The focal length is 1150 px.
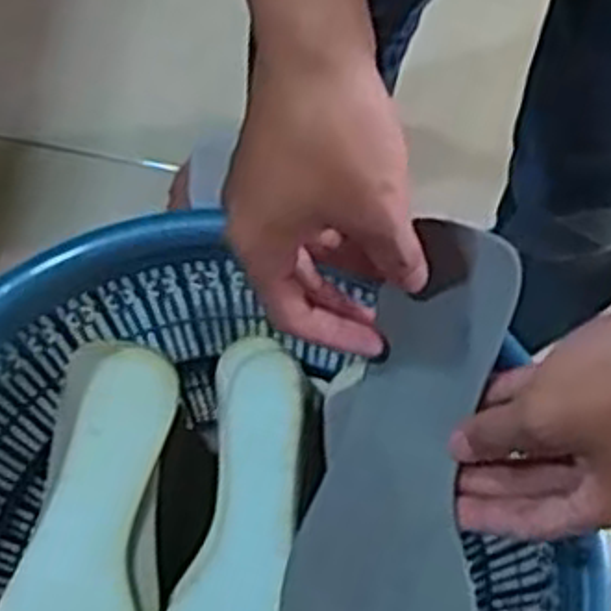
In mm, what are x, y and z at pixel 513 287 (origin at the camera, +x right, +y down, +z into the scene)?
(90, -8, 494)

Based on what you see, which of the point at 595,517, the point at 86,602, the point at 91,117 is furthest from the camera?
the point at 91,117

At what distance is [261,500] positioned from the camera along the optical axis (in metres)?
0.658

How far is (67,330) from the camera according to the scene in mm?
671

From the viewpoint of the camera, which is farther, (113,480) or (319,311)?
(113,480)

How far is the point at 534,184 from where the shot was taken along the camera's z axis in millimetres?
742

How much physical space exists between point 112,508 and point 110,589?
4.5 cm

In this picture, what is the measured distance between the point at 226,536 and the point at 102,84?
80.8 cm

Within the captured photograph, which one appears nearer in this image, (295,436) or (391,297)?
(391,297)

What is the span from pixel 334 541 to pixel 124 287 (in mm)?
228

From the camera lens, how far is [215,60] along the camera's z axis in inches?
54.16

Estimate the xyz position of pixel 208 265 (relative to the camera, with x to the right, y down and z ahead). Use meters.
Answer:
(-0.056, -0.023, 0.664)

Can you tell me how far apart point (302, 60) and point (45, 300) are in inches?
11.57

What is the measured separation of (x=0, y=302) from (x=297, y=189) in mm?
264

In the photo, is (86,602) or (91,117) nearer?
(86,602)

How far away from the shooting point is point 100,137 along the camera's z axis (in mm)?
1326

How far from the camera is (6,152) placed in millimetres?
1301

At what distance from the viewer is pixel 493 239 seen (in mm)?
494

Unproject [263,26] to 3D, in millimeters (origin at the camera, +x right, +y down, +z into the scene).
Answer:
(-15, -99, 403)

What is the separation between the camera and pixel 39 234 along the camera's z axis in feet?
4.148

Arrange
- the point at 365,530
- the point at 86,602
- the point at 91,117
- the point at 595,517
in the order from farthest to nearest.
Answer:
1. the point at 91,117
2. the point at 86,602
3. the point at 365,530
4. the point at 595,517

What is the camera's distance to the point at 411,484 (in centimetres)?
50.5

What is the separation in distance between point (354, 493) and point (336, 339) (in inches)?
2.73
